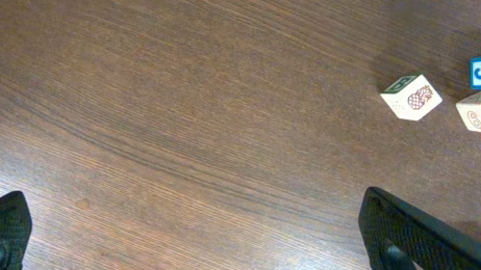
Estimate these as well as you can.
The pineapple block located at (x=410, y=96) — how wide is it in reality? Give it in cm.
3.9 centimeters
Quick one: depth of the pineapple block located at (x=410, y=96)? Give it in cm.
29.8 centimeters
